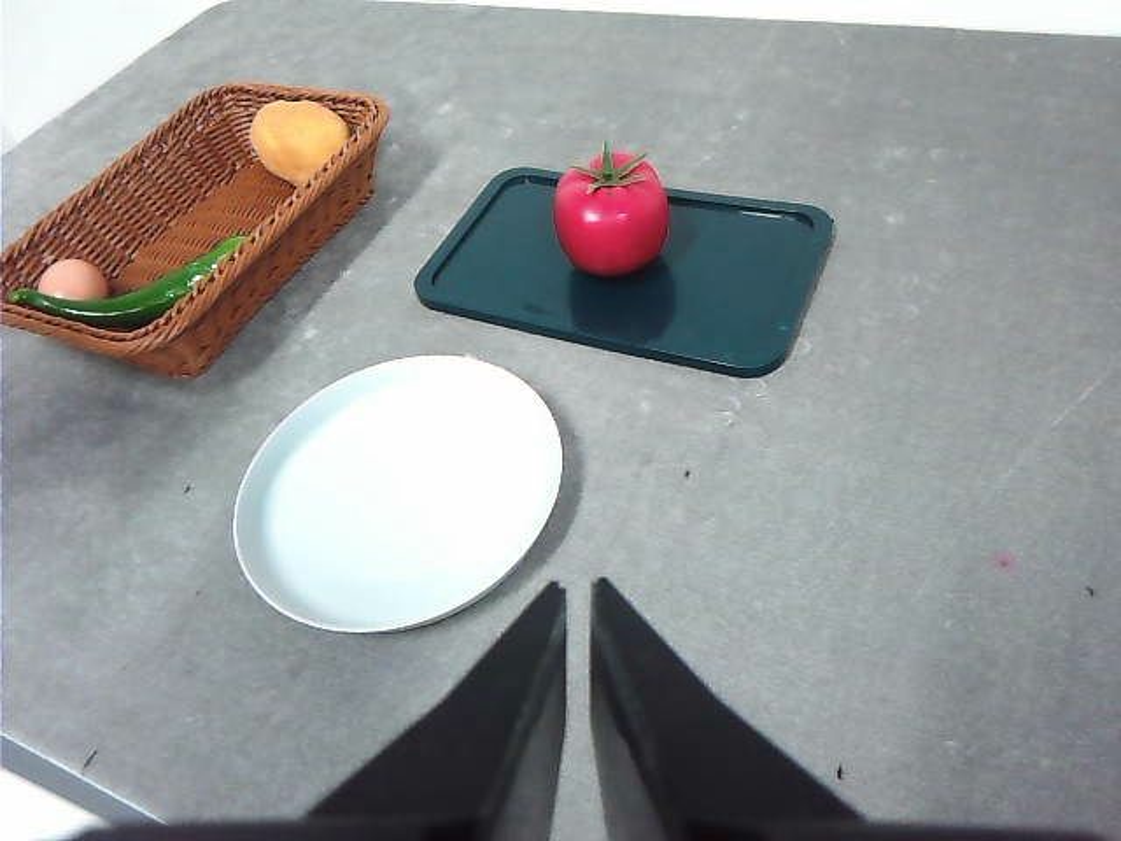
breadth of the tomato (centimetres)	7.6
far object the dark tray vs the brown wicker basket	brown wicker basket
